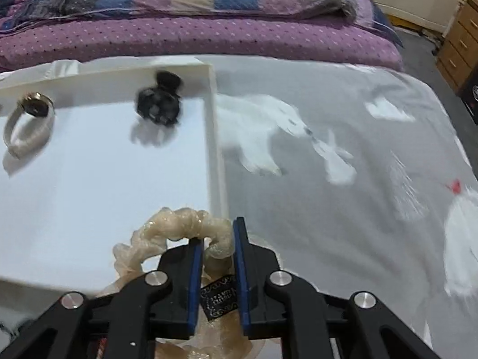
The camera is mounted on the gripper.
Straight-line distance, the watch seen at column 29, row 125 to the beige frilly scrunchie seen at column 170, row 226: 29.8 centimeters.
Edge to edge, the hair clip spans 4.6 centimeters.
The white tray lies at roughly 25.4 centimeters from the camera.
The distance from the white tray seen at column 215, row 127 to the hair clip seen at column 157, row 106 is 6.7 centimeters.
